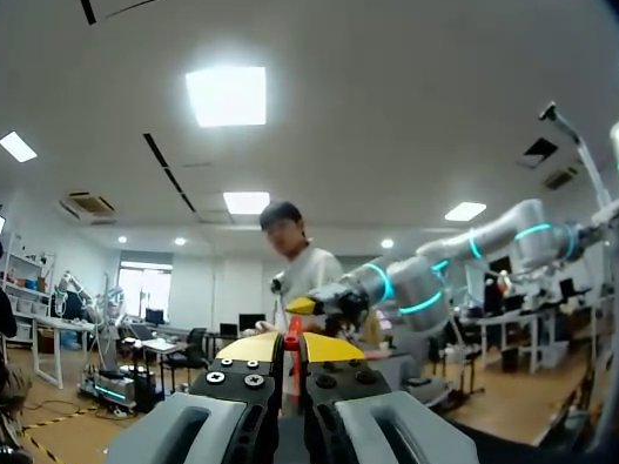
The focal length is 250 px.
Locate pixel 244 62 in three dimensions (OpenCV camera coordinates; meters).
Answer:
(-0.425, -1.158, 1.374)

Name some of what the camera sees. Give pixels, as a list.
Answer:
- red tape (293, 338)

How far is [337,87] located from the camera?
1650mm

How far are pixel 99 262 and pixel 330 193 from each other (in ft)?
17.281

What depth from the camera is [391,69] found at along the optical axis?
4.834 feet

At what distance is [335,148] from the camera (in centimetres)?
236.2

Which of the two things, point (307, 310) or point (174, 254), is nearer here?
point (307, 310)

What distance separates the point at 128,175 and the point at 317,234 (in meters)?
3.229

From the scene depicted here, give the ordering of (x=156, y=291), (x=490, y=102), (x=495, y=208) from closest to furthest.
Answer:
(x=490, y=102) → (x=495, y=208) → (x=156, y=291)

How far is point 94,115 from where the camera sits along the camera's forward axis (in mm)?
1402

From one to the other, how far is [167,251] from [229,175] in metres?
3.299

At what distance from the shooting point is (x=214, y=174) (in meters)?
2.603

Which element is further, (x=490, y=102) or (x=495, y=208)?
(x=495, y=208)

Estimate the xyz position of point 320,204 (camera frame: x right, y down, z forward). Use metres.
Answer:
(0.152, -0.383, 3.529)

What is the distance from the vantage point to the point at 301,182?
2.922 metres

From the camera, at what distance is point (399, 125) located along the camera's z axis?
204.5 centimetres

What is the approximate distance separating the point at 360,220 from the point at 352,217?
175 mm

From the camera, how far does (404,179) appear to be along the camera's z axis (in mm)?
2940
